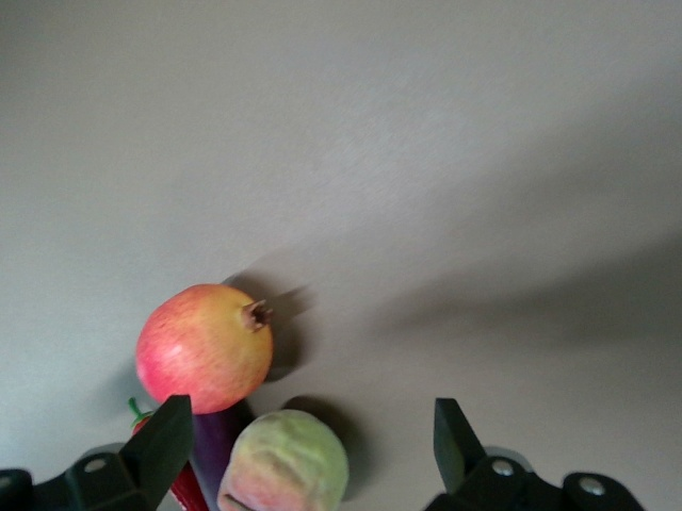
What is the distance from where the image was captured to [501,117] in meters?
0.20

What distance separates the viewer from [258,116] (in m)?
0.25

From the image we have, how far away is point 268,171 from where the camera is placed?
25.3 centimetres

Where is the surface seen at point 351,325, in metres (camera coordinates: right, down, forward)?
(0.005, 0.042, 0.256)

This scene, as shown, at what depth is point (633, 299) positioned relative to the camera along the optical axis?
198 mm

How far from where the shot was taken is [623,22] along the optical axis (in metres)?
0.17

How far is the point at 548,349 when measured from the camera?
21.7 cm

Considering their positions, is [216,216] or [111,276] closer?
[216,216]

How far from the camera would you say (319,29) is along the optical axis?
0.729 feet

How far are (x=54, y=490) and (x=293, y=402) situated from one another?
19.3 centimetres

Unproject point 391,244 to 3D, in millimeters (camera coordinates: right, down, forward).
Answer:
(27, -7, 235)

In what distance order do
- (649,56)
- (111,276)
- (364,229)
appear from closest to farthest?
(649,56), (364,229), (111,276)

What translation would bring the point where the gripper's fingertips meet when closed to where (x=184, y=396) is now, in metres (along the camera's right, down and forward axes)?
(-0.046, -0.010, -0.018)

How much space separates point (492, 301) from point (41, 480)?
1.618 feet

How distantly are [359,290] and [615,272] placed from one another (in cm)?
13.3

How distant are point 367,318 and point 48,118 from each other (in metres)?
0.28

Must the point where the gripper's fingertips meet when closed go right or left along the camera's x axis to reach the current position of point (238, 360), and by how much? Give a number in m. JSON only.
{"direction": "left", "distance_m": 0.047}

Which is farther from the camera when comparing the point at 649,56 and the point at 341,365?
the point at 341,365

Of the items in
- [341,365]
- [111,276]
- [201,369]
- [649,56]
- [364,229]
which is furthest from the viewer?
[111,276]

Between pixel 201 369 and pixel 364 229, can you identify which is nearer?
pixel 201 369

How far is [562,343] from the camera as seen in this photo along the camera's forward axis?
8.41 inches

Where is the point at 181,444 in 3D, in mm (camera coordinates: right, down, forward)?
(-56, 65, 141)

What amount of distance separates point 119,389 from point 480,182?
0.33 m

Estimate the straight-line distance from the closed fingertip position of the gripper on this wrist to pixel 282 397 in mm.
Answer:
134

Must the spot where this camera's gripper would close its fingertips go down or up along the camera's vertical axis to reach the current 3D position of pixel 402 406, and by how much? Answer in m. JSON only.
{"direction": "down", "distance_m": 0.033}

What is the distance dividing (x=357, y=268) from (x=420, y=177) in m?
0.07

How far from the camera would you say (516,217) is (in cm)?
20.8
